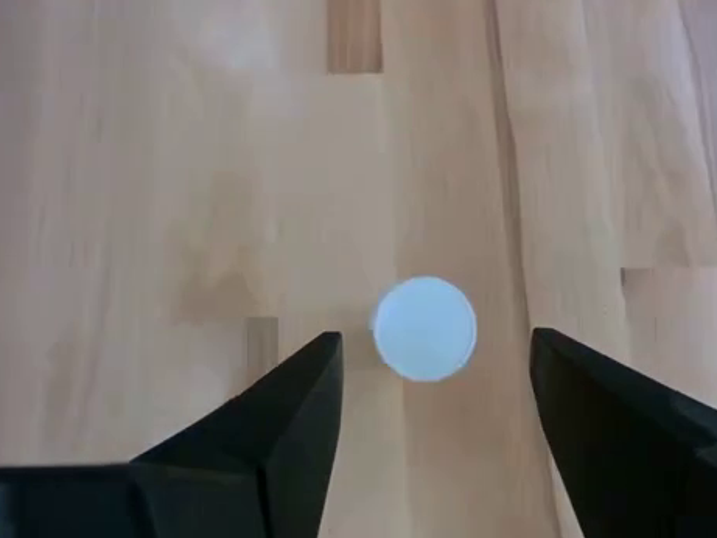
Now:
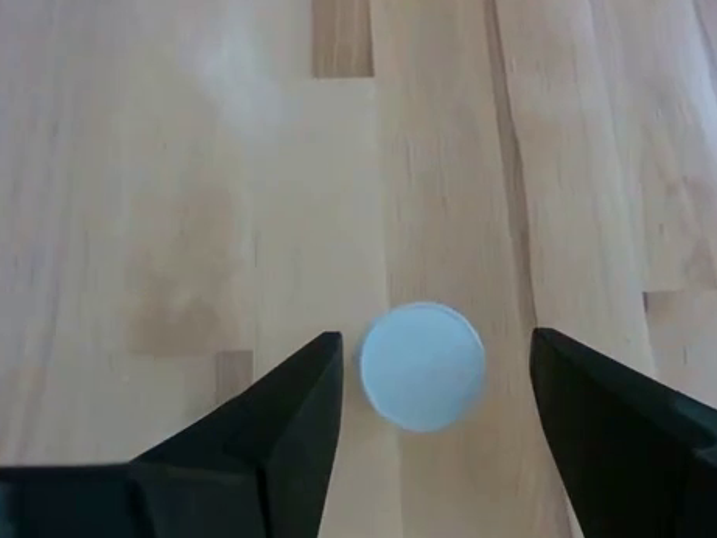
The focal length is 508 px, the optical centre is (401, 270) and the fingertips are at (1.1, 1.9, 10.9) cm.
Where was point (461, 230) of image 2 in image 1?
[459, 214]
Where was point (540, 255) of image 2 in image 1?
[530, 236]
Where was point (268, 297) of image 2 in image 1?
[291, 272]
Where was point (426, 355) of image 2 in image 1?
[427, 321]
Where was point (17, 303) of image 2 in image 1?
[72, 279]
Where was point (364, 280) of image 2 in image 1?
[374, 258]
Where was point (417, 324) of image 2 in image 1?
[420, 294]
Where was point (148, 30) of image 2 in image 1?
[177, 29]
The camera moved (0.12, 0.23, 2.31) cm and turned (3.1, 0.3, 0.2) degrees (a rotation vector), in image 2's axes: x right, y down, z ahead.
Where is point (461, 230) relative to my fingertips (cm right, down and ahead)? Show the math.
Match in image 1: (459, 214)
Lens distortion: small, but the parallax is too slight for a reliable depth
Estimated depth ≈ 17.5 cm
Right of the camera = (x - centre x) × depth / focal length = (461 - 401) × 17.5 / 508 = 2.1 cm
Down from the camera = (y - centre y) × depth / focal length = (230 - 270) × 17.5 / 508 = -1.4 cm
Offset = (right, down, depth) - fingertips = (2.1, -1.4, 17.5) - (1.1, 1.9, 10.9) = (1.0, -3.3, 6.6) cm
Between the fingers? no
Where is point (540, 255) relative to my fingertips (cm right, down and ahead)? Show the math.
Match in image 1: (530, 236)
Lens distortion: small
With the camera's turn undone = (530, 236) rotated by (-3.1, -0.3, -0.2) degrees = (527, 263)
Parallax in x = 527 - 540 = -13 px
Pixels from centre = 527 - 401 = 126 px
Depth = (focal length × move right - pixels from centre × move ahead) / parallax = (508 × 0.12 - 126 × 2.31) / (-13) = (60.96 - 291.06) / (-13) = -230.1 / (-13) = 17.7 cm
Right of the camera = (x - centre x) × depth / focal length = (540 - 401) × 17.7 / 508 = 4.8 cm
Down from the camera = (y - centre y) × depth / focal length = (255 - 270) × 17.7 / 508 = -0.5 cm
Offset = (right, down, depth) - fingertips = (4.8, -0.5, 17.7) - (1.1, 1.9, 10.9) = (3.7, -2.4, 6.8) cm
Between the fingers? no
